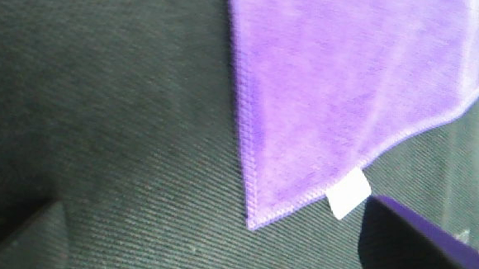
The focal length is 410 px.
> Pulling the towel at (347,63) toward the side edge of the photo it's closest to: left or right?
right
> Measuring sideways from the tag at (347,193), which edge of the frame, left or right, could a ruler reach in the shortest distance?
right
